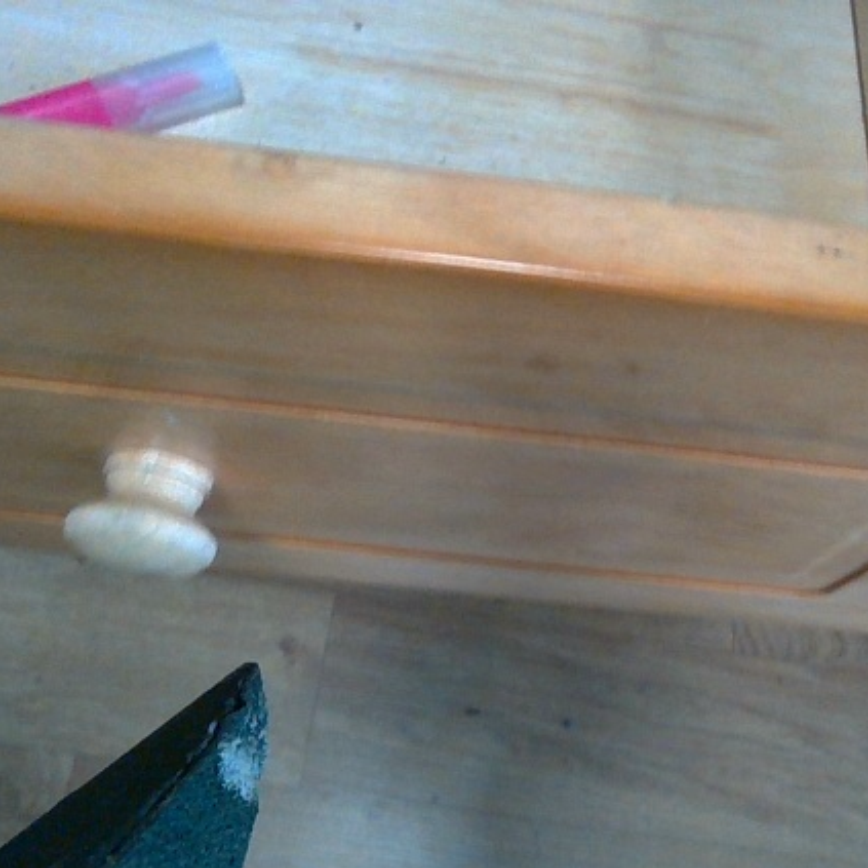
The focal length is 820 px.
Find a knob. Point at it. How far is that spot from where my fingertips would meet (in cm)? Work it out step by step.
Where the fingertips would meet: at (586, 686), depth: about 10.0 cm
Knob: at (144, 532), depth: about 13.6 cm
Forward = object depth - fingertip depth = 13.6 - 10.0 = 3.6 cm
Right of the fingertips: about -7.1 cm
Down from the fingertips: about -1.8 cm
Total distance = sqrt(forward^2 + right^2 + down^2) = sqrt(3.6^2 + (-7.1)^2 + (-1.8)^2) = 8.2 cm
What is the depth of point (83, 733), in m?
0.438
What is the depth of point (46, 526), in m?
0.186
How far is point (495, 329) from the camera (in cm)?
9.8
